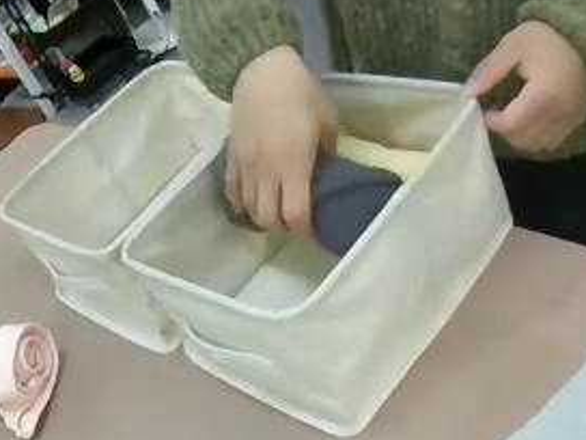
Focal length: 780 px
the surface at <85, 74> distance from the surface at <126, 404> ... 275.4 cm
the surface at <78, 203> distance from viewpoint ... 87.5 cm
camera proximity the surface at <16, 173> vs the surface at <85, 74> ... the surface at <16, 173>
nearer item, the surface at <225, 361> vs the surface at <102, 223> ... the surface at <225, 361>
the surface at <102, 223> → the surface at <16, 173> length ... 33.6 cm
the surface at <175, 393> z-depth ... 71.0 cm
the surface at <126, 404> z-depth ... 71.8 cm
